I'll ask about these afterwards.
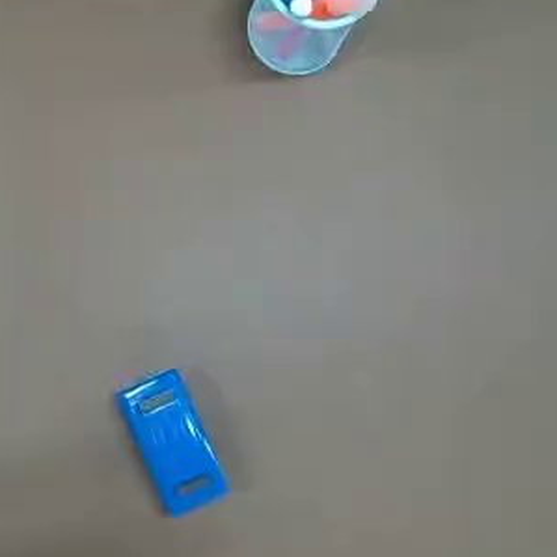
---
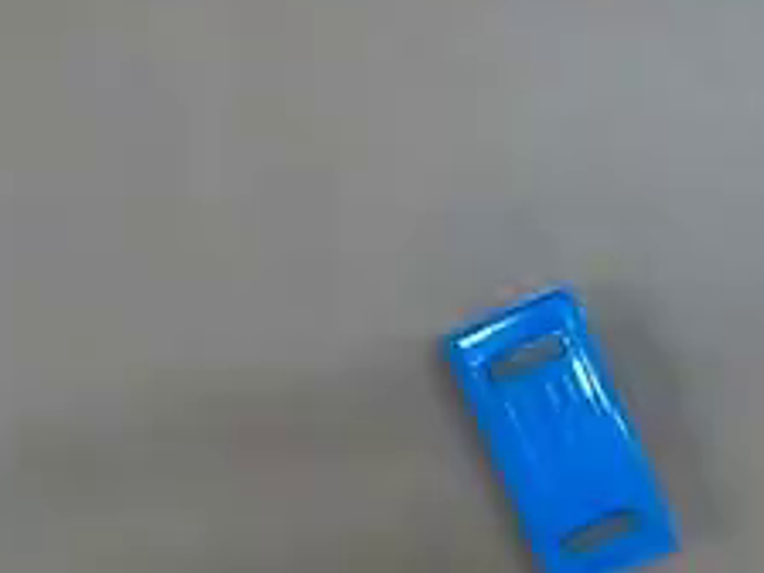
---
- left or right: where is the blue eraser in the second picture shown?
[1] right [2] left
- 1
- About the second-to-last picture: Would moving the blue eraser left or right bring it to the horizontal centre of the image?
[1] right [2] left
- 1
